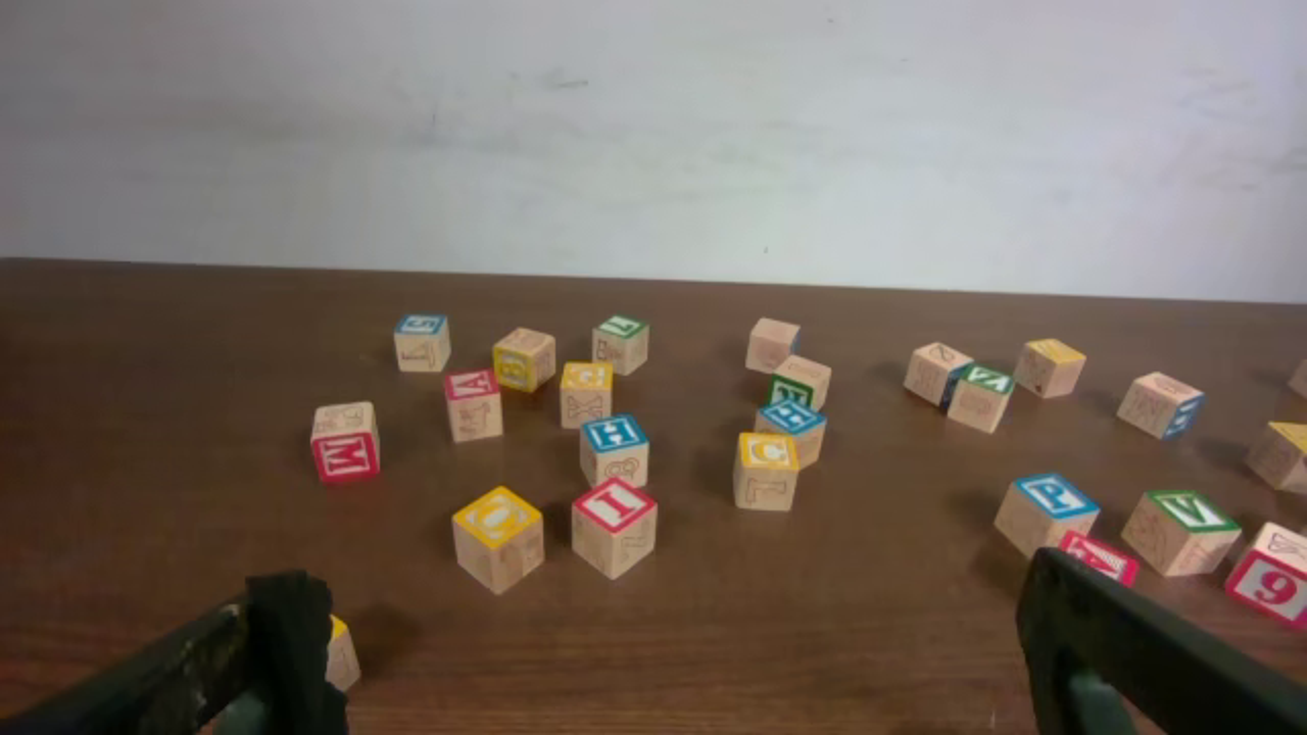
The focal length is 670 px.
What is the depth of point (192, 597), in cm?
29.4
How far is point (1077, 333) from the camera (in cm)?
58.3
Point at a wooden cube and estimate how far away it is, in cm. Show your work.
Pixel: (1181, 533)
Edge pixels: (1151, 566), (1205, 499)
Apparent span = √((1205 − 1151)² + (566 − 499)²) = 86 px
Actual span ≈ 4.4 cm
Distance from the camera = focal length × actual span ÷ apparent span = 670 × 4.4 ÷ 86 = 34.3 cm
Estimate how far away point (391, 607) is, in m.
0.295
